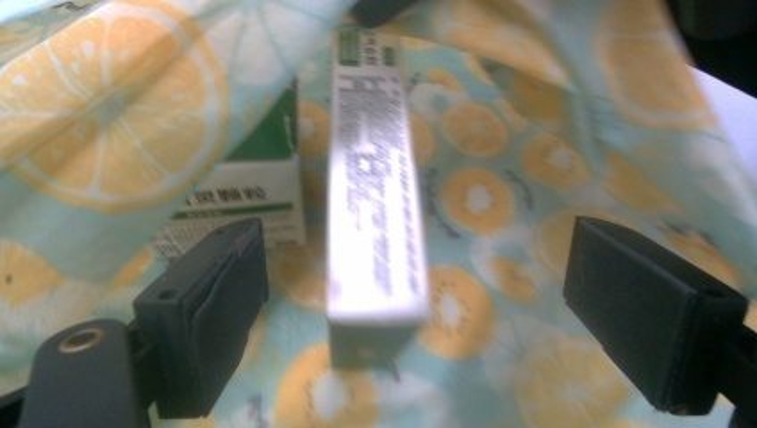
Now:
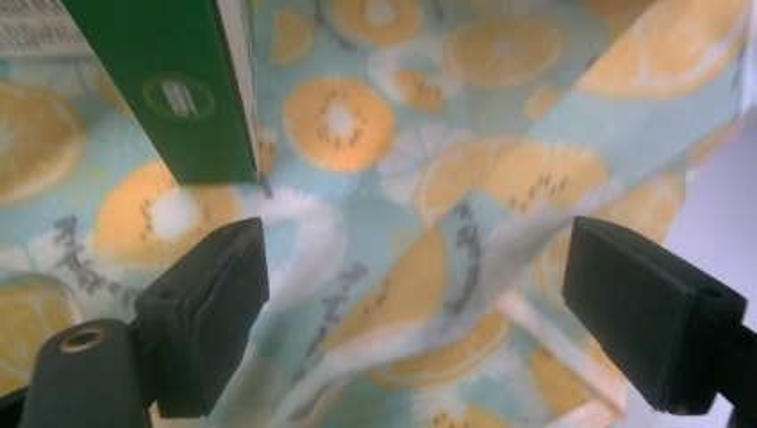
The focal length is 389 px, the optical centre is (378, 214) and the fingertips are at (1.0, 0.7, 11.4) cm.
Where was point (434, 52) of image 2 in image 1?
[526, 242]
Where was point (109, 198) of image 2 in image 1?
[282, 378]
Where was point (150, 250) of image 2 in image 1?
[313, 426]
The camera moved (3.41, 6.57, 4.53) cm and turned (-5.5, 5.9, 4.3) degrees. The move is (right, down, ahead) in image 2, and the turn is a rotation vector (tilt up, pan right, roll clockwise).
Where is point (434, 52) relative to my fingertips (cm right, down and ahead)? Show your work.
Match in image 1: (526, 242)
Lens distortion: small
Corrected for the turn = (526, 242) rotated by (5.5, -5.9, -4.3) degrees = (482, 195)
Disparity in y = 195 - 52 = 143 px
Pixels from centre = 195 - 214 = -19 px
Depth = (focal length * move down - pixels from centre * move ahead) / disparity = (389 * 6.57 - (-19) * 4.53) / 143 = (2555.73 - (-86.07)) / 143 = 2641.8 / 143 = 18.5 cm
Right of the camera = (x - centre x) * depth / focal length = (434 - 378) * 18.5 / 389 = 2.7 cm
Down from the camera = (y - centre y) * depth / focal length = (52 - 214) * 18.5 / 389 = -7.7 cm
Offset = (right, down, depth) - fingertips = (2.7, -7.7, 18.5) - (1.0, 0.7, 11.4) = (1.7, -8.4, 7.1) cm
Would closing now pinch that exact spot? no
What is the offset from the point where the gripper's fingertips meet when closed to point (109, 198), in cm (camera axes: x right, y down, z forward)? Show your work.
Match in image 1: (282, 378)
Lens distortion: small
Corrected for the turn = (282, 378) rotated by (5.5, -5.9, -4.3) degrees = (254, 348)
Disparity in y = 348 - 198 = 150 px
Pixels from centre = 348 - 214 = 134 px
Depth = (focal length * move down - pixels from centre * move ahead) / disparity = (389 * 6.57 - 134 * 4.53) / 150 = (2555.73 - 607.02) / 150 = 1948.71 / 150 = 13.0 cm
Right of the camera = (x - centre x) * depth / focal length = (109 - 378) * 13.0 / 389 = -9.0 cm
Down from the camera = (y - centre y) * depth / focal length = (198 - 214) * 13.0 / 389 = -0.5 cm
Offset = (right, down, depth) - fingertips = (-9.0, -0.5, 13.0) - (1.0, 0.7, 11.4) = (-10.0, -1.2, 1.6) cm
Would closing now pinch that exact spot? no
